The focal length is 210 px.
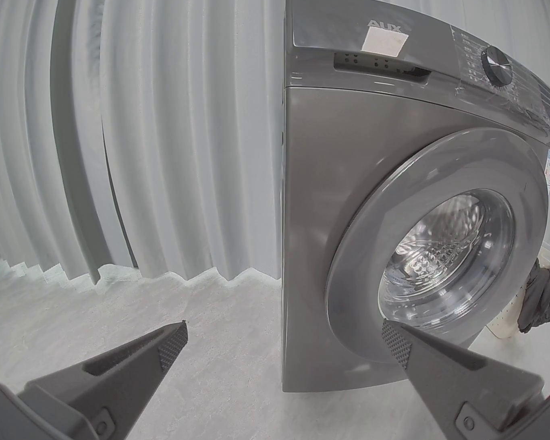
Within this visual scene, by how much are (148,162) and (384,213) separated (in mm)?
860

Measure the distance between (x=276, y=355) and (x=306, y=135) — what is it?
672 millimetres

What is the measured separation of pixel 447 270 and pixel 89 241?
1.35 meters

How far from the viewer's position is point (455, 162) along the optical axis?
201 millimetres

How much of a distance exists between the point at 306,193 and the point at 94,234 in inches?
42.08

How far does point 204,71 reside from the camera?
2.009ft

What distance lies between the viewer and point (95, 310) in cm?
73.1

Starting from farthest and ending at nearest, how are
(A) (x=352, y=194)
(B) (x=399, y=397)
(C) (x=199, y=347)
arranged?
(C) (x=199, y=347)
(B) (x=399, y=397)
(A) (x=352, y=194)

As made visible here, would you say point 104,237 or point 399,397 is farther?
point 104,237

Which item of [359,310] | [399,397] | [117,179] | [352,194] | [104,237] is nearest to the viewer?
[352,194]

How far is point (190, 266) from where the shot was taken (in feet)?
3.11

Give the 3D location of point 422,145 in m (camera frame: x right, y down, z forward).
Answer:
(0.188, -0.095, 0.223)

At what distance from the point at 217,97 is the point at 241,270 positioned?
740 mm

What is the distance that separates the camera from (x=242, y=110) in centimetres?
69.3

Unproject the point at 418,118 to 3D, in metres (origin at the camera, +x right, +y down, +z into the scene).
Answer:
(0.174, -0.124, 0.208)

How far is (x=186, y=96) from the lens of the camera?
68.7 cm

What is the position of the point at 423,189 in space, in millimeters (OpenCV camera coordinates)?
(179, -37, 219)

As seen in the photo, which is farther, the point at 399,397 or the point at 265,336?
the point at 265,336

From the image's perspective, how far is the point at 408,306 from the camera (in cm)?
40.3

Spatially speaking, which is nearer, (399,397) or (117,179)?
(399,397)

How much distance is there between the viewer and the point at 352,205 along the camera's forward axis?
263mm

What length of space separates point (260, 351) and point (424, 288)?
0.54 meters

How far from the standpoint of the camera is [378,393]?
1.546 ft
